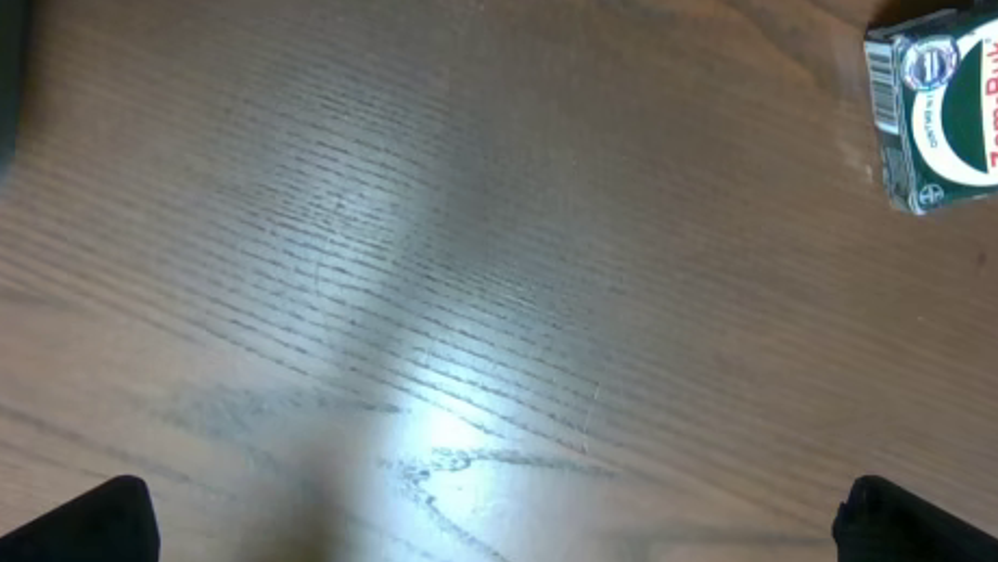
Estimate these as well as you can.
left or right the small barcode: right
tool-frame up/down offset to the small barcode: 3.5 centimetres up
